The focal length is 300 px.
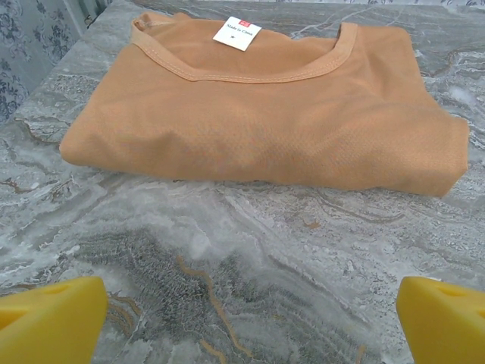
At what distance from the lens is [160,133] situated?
16.9 cm

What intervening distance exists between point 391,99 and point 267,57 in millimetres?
92

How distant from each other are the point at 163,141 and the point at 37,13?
312 mm

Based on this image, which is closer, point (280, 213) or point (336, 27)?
point (280, 213)

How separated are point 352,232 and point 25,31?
39.6cm

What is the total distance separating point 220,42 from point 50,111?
0.505ft

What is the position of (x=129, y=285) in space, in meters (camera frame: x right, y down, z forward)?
(-0.062, 0.054, 0.156)

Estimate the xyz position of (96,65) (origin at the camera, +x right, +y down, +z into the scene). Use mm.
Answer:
(-144, -113, 284)

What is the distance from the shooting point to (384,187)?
175mm

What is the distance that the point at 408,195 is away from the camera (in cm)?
18.3

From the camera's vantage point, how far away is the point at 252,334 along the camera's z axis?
0.460ft

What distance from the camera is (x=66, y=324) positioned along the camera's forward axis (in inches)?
3.00

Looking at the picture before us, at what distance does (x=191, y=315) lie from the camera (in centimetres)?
14.6

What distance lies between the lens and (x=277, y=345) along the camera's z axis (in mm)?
137

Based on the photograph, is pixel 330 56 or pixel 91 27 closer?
pixel 330 56

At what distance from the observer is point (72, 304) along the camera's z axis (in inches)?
3.11

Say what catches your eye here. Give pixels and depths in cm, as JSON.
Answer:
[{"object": "shirt", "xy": [265, 129], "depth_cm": 16.8}]

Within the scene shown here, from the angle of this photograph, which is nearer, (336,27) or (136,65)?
(136,65)
